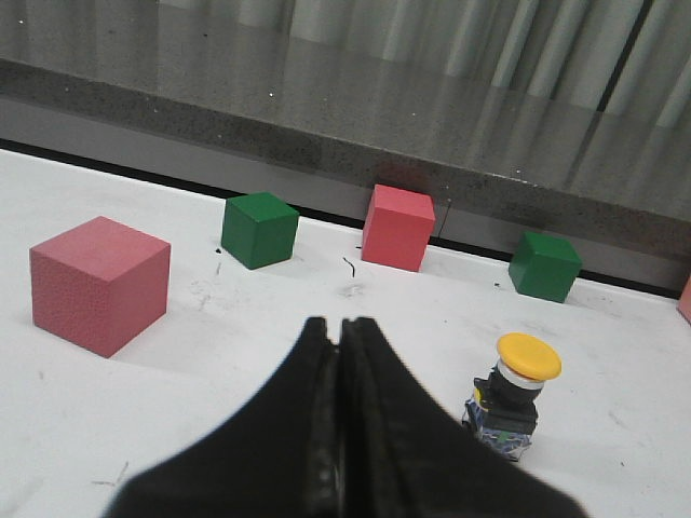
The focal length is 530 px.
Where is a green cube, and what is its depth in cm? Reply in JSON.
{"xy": [260, 226], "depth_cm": 44.6}
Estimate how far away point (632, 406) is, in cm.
41.6
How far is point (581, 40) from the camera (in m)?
1.10
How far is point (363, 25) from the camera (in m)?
1.10
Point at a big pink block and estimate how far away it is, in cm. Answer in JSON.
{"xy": [99, 275], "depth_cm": 31.4}
